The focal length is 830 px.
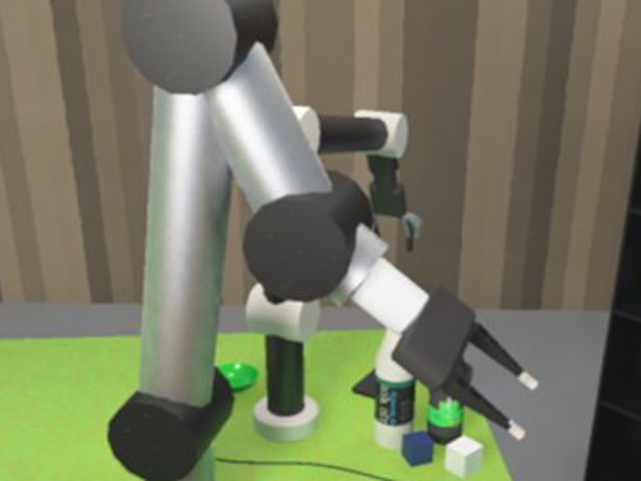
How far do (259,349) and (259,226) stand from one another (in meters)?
0.734

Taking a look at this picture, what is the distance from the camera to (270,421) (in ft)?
4.014

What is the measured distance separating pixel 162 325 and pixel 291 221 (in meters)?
0.196

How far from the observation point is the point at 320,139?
118.3 cm

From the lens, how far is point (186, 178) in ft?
2.729

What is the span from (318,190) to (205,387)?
27.3 cm

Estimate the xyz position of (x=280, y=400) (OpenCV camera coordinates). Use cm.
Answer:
(-5.9, 23.6, 122.5)

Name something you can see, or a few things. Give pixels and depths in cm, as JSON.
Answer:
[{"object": "block", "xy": [464, 457], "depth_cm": 112.4}, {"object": "bottle", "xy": [392, 397], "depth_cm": 117.9}]

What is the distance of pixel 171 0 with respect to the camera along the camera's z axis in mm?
759

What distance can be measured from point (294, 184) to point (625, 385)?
207.8cm

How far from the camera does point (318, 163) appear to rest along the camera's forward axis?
0.845 meters

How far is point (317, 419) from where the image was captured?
1.252 meters

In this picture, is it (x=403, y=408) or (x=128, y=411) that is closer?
(x=128, y=411)

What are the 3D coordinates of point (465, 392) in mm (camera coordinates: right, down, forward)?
(143, 150, 804)

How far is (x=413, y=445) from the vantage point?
1.156 m

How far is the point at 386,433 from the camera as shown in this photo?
120.3 cm
